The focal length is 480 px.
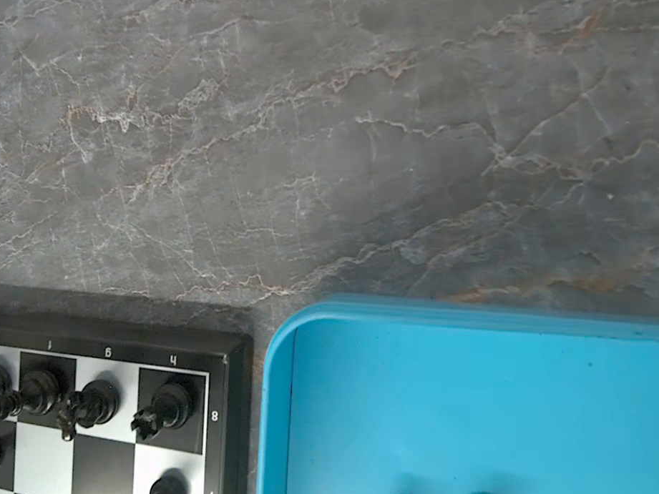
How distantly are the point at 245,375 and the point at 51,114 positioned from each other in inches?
6.12

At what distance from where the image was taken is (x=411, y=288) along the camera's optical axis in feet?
0.663

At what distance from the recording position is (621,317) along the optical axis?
194mm

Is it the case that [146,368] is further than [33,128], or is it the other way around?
[33,128]

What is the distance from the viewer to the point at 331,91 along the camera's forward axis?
20.8cm

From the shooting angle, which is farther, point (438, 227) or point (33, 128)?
point (33, 128)

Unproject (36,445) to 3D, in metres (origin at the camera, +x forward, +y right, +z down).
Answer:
(0.202, -0.136, 0.086)

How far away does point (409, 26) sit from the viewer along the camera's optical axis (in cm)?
20.5

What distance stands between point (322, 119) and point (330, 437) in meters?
0.125

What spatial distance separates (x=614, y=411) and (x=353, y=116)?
0.461 feet

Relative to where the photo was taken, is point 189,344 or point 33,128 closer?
point 189,344

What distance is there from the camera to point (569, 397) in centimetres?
19.2

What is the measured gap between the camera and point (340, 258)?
206mm

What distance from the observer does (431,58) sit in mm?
204

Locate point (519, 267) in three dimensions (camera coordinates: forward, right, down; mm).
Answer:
(198, 70, 8)

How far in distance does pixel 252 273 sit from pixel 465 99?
0.108m

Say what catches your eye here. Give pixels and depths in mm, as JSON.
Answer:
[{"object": "blue tray", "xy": [619, 464], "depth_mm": 190}]

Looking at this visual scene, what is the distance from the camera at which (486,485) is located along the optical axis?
7.66 inches
